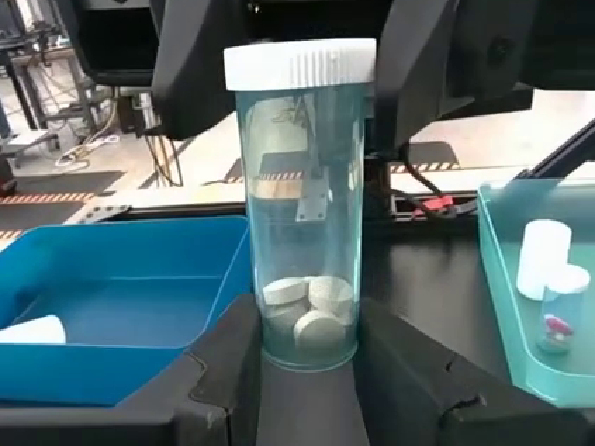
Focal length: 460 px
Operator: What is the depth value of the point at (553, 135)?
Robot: 306.0 centimeters.
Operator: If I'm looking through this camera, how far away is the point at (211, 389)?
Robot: 6.2 centimeters.
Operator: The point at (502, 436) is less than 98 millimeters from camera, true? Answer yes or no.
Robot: Yes.
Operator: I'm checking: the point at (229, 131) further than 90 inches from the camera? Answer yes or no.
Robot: Yes.
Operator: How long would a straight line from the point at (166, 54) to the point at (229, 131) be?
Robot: 361.4 centimeters.
